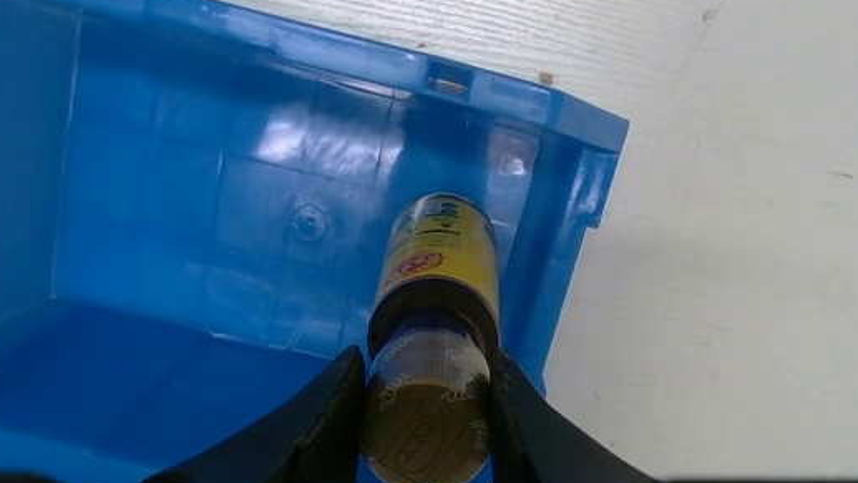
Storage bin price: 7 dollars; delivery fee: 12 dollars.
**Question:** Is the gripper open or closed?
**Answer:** closed around an object

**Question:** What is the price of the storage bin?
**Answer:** 7 dollars

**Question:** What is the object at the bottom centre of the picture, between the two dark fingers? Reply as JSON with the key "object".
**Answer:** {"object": "round container with a clear upper part and a brownish area below"}

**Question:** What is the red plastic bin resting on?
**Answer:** The plastic bin is blue, not red, and it rests on a pale, whitish surface.

